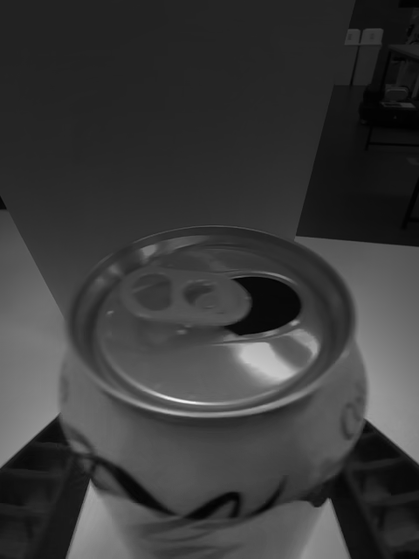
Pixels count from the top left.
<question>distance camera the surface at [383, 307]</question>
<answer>23.9 cm</answer>
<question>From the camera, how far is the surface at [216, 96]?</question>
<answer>11.3 cm</answer>
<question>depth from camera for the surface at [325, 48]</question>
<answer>13.0 cm</answer>
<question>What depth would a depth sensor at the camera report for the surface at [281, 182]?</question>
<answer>15.5 cm</answer>
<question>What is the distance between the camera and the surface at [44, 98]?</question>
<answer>11.0 cm</answer>
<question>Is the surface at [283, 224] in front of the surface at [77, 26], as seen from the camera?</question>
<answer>no</answer>
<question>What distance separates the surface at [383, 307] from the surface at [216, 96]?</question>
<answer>19.2 cm</answer>
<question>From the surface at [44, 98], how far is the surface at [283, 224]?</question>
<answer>12.1 cm</answer>
